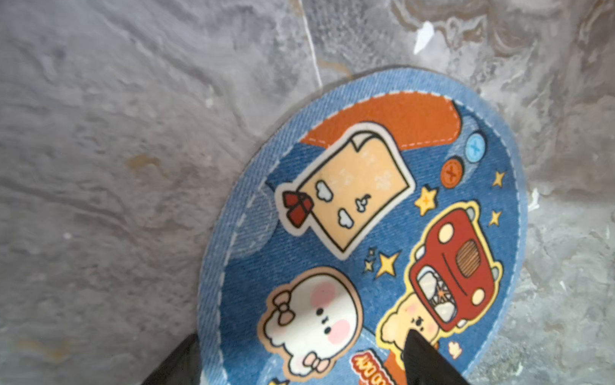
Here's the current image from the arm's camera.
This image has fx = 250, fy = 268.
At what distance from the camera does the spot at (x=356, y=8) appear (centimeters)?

9.2 cm.

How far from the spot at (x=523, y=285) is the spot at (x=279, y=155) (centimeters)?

They're about 18.0 cm apart.

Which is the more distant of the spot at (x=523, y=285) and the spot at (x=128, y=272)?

The more distant is the spot at (x=523, y=285).

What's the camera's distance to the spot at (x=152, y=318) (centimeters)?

That's 8.6 cm.

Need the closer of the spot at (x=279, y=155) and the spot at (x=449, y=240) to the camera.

Going with the spot at (x=279, y=155).

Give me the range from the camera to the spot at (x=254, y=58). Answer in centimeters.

I'd estimate 8.3 cm.

